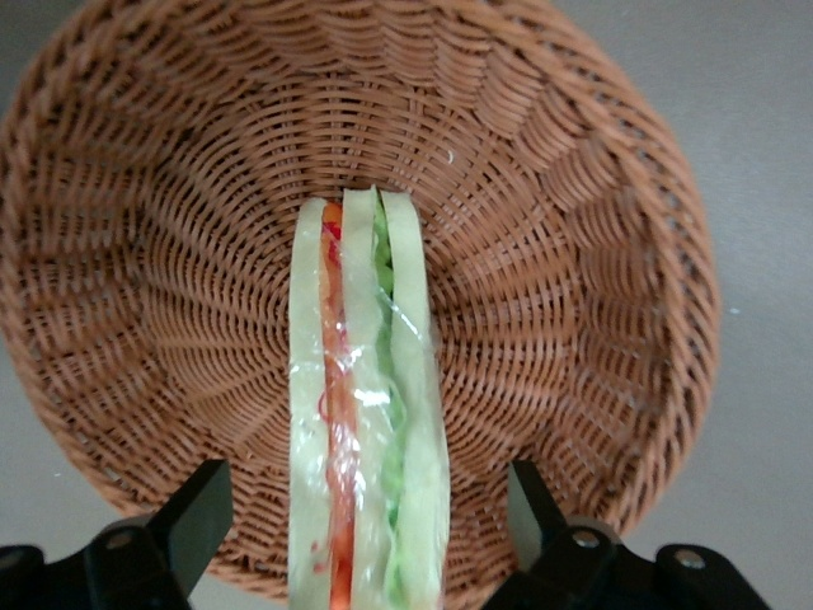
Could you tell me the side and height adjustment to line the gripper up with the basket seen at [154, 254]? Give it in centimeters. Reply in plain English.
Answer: Go 11.0 centimeters left and 6.7 centimeters up.
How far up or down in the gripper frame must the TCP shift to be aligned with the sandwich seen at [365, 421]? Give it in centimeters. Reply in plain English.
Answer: Go 1.7 centimeters up.
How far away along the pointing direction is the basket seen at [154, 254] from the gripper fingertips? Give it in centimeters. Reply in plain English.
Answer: About 8.5 centimeters, forward only.
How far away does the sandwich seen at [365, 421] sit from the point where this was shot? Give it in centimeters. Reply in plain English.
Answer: It's 16.0 centimeters away.
